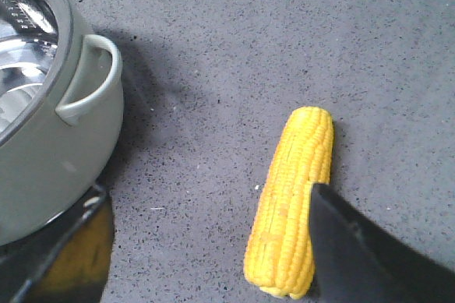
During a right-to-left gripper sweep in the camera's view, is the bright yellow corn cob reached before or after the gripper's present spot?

before

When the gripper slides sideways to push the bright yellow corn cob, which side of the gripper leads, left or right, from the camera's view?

right

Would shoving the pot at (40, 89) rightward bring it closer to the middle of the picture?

yes

